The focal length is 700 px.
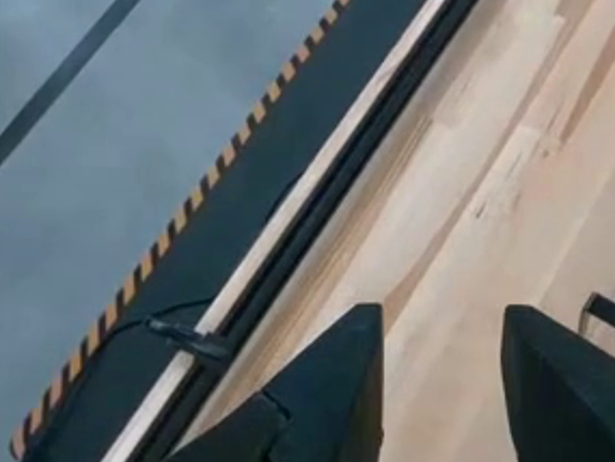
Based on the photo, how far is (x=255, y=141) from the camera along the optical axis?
67.43 inches

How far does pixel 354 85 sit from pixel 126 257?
2.225 ft

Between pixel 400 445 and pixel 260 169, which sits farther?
pixel 260 169

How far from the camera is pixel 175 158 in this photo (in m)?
1.766

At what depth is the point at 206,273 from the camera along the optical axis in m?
1.601

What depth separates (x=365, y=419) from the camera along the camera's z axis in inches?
3.07

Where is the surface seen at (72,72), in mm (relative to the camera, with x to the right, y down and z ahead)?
(-639, -438, 1992)

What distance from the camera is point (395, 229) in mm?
569

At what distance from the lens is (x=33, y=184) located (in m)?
1.863

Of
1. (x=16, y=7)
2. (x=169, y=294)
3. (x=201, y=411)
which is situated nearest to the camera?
(x=201, y=411)

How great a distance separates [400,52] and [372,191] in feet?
0.448

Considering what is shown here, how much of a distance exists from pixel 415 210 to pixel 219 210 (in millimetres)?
1130

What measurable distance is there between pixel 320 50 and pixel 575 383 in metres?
1.761

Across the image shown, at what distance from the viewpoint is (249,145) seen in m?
1.713

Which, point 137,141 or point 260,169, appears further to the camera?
point 137,141

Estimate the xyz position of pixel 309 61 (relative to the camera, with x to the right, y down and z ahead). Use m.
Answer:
(0.009, -0.428, 1.767)

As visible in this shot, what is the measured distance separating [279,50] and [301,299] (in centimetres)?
135.3

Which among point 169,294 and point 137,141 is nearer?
point 169,294

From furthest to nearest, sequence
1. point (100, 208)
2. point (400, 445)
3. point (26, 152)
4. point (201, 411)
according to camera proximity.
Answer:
point (26, 152), point (100, 208), point (201, 411), point (400, 445)

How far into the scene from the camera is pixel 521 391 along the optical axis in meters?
0.094

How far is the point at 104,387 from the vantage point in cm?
154.1

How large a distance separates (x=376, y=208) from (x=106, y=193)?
52.03 inches

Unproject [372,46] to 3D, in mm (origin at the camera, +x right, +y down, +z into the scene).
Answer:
(164, -461, 1727)
